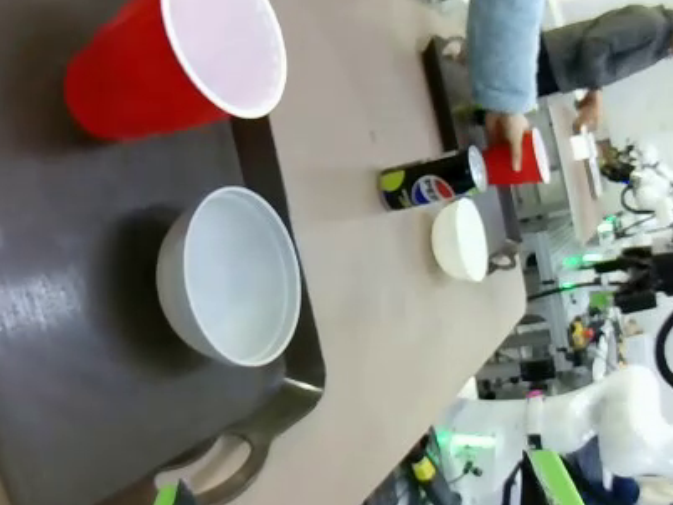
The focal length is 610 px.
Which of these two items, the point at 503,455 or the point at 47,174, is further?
the point at 503,455

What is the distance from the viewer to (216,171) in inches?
17.48

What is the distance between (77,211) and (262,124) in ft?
0.601

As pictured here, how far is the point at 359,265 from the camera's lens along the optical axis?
0.616m

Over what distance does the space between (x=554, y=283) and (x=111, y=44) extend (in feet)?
8.678

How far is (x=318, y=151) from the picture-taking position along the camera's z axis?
0.582 m

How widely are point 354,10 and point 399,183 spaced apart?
237mm

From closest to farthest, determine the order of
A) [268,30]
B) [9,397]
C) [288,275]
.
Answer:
1. [9,397]
2. [268,30]
3. [288,275]

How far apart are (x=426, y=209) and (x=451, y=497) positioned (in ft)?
1.670

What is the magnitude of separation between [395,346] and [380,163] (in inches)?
8.45

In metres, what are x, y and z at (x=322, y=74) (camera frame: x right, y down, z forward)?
(-0.015, -0.187, 0.618)

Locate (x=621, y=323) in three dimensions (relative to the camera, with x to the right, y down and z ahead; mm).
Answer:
(1482, 372, 2907)

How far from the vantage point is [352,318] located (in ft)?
1.933

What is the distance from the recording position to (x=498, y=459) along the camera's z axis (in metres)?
1.073

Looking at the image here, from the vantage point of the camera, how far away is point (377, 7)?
78.8 cm

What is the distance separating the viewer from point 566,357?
2672 millimetres

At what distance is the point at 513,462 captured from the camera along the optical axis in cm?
108.6

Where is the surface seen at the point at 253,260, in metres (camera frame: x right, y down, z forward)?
(-0.057, 0.005, 0.415)

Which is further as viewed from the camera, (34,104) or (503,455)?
(503,455)

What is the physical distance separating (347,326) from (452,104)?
55.3cm

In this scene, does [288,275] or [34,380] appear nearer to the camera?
[34,380]

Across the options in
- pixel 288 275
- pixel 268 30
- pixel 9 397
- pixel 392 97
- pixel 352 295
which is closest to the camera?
pixel 9 397

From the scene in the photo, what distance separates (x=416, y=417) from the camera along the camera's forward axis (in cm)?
67.4
